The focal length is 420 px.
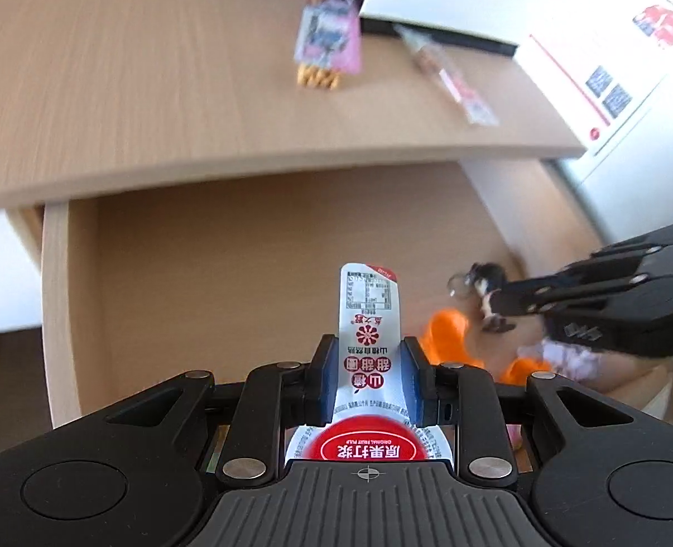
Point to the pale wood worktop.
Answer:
(87, 62)

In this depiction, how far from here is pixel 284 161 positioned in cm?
26.7

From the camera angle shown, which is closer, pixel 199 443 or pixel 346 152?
pixel 199 443

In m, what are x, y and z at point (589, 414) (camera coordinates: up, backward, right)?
(-0.032, -0.076, 0.054)

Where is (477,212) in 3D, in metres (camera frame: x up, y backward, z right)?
(0.067, -0.448, 0.157)

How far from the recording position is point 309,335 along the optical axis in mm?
356

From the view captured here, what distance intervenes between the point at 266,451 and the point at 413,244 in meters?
0.363

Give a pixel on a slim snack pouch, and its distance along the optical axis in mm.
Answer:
(369, 325), 142 mm

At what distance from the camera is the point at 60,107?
23.1 cm

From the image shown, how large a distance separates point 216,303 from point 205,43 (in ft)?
0.723

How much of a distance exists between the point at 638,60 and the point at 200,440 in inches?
16.48

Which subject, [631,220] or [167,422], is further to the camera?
[631,220]

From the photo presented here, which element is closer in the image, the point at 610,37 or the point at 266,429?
the point at 266,429

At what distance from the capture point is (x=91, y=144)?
8.84 inches

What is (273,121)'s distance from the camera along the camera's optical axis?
0.275 meters

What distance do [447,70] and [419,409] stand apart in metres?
0.329

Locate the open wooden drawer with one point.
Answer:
(70, 302)

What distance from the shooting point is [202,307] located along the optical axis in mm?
346

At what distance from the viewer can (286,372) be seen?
0.101 m

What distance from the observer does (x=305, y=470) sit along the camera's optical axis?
64mm
